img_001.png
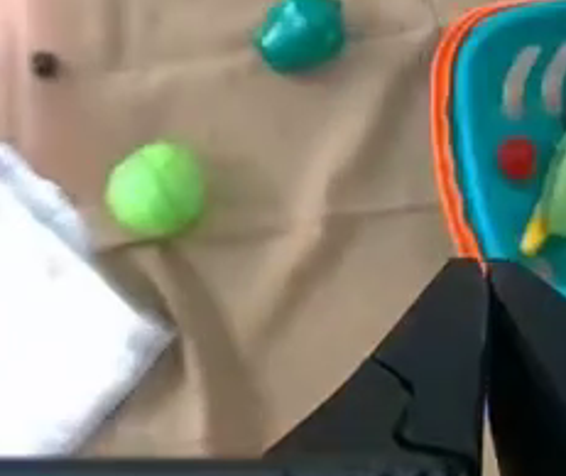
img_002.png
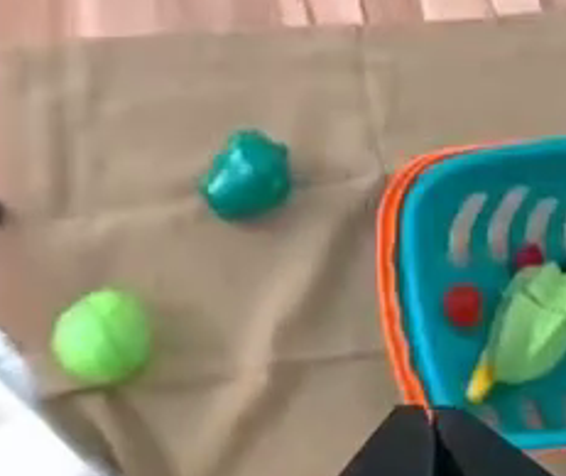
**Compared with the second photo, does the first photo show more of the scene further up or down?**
down

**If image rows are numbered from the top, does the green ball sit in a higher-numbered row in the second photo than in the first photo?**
yes

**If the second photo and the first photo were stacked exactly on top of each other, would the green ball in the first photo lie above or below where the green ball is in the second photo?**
above

